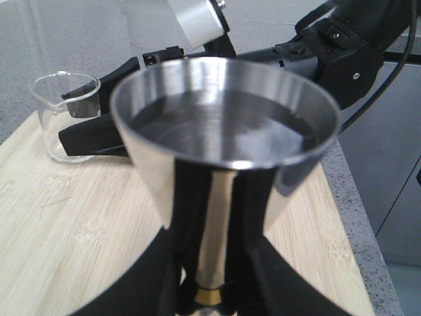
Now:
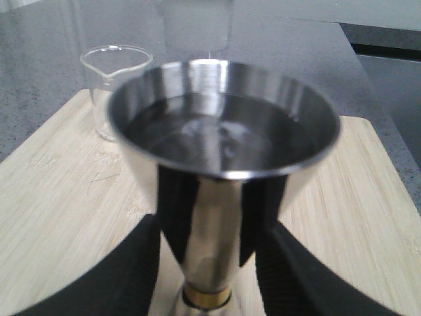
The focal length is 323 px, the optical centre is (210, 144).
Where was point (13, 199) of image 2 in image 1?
out of view
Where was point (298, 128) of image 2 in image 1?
moved
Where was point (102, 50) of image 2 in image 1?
[51, 75]
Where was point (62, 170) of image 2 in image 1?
[15, 196]
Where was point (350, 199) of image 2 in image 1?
[282, 209]
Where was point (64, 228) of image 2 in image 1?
[17, 255]
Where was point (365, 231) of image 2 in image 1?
[291, 238]
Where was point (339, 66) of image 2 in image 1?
hidden
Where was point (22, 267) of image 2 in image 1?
out of view
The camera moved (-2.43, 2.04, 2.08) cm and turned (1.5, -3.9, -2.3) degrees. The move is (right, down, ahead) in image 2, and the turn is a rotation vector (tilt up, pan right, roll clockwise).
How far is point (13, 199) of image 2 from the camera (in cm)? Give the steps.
In image 1: out of view, so can't triangulate
Depth by eye ≈ 19.9 cm
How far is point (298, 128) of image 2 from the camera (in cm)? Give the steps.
In image 1: it moved, so can't triangulate
Depth by eye ≈ 10.3 cm
